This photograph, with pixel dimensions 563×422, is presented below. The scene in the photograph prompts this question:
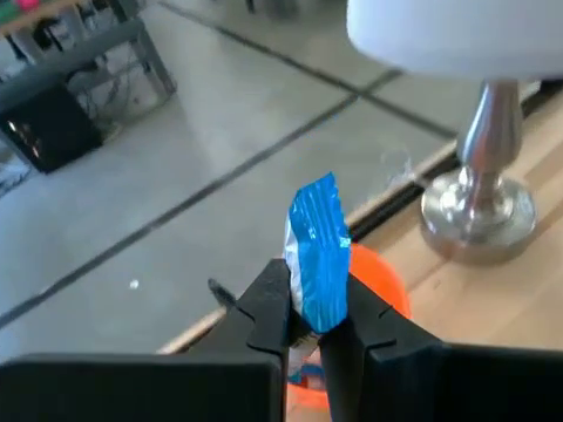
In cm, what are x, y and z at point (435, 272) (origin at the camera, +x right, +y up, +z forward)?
(18.5, -7.4, 46.2)

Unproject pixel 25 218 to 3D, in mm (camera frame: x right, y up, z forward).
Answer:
(-1685, -50, 2410)

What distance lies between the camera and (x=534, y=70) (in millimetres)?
217

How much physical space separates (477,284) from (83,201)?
2.450 meters

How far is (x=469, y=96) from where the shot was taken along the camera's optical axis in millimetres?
2125

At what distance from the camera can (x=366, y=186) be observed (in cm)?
185.9

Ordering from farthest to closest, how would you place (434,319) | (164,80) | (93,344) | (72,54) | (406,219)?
1. (164,80)
2. (72,54)
3. (93,344)
4. (406,219)
5. (434,319)

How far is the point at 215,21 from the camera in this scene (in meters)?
3.980

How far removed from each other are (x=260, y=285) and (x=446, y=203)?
438 millimetres

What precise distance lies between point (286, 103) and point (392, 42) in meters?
2.381

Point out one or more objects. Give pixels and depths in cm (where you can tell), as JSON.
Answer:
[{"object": "orange cup", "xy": [378, 281]}, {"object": "blue wrapper", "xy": [318, 253], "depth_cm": 7.8}]

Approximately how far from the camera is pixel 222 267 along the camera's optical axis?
1738 mm

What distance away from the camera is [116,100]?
327.1 cm

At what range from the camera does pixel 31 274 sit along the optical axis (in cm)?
202.3

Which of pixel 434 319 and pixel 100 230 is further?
pixel 100 230

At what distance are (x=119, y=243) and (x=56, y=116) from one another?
1191 mm

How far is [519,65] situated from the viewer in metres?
0.218
